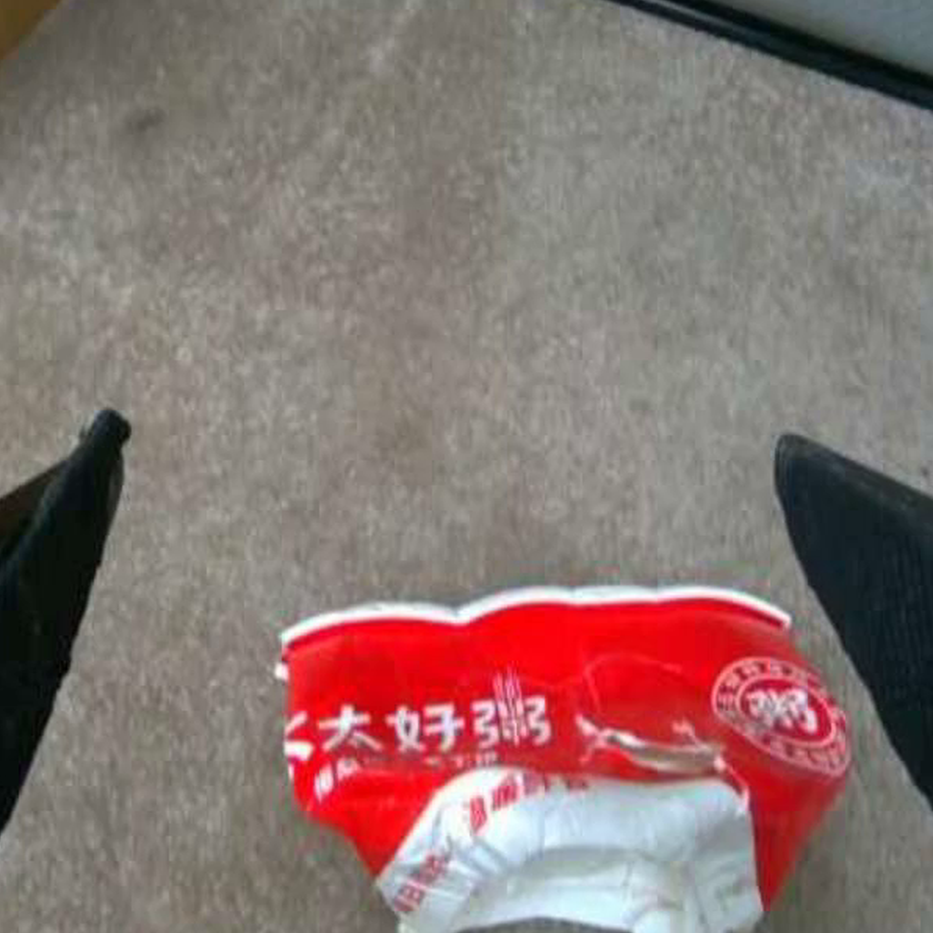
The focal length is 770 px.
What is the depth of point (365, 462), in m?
0.285
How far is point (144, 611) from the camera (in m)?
0.255
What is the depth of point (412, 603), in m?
0.259
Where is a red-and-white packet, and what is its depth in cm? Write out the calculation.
Location: (606, 756)
Edges: (290, 770), (846, 770)
Apparent size = 846 − 290 = 556 px
Physical size ≈ 14.2 cm
Depth = focal length × physical size ÷ apparent size = 770 × 14.2 ÷ 556 = 19.7 cm
